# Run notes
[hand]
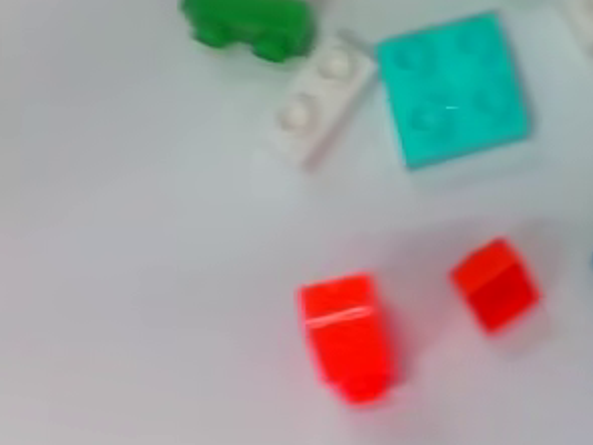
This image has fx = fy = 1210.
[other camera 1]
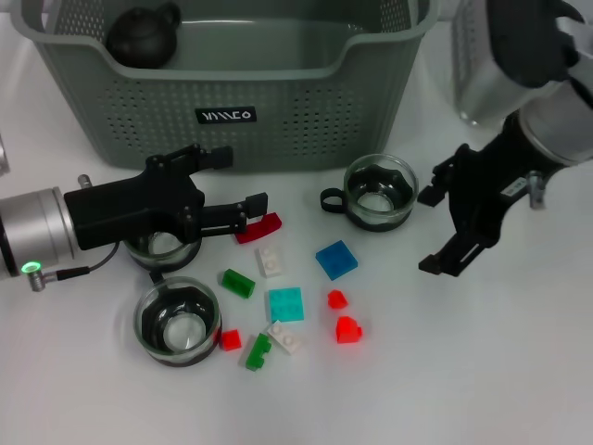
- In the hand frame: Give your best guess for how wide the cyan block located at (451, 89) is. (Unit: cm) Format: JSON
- {"result_cm": 3.3}
